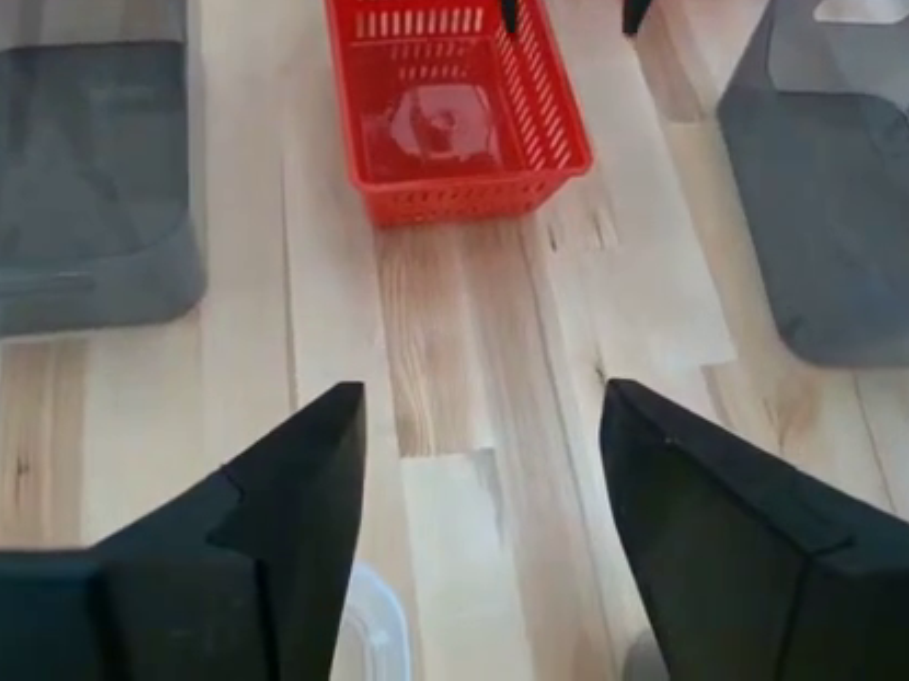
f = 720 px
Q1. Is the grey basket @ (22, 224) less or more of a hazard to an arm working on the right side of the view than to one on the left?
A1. Less.

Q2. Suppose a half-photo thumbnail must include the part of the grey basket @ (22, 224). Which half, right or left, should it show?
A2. Left.

